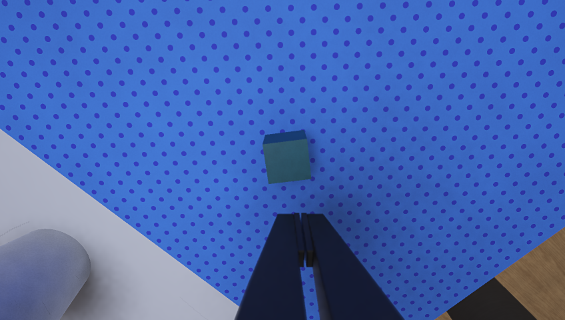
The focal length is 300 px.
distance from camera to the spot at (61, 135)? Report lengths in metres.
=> 0.188 m
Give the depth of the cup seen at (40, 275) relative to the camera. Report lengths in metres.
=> 0.174 m
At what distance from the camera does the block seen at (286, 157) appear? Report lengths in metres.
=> 0.166 m
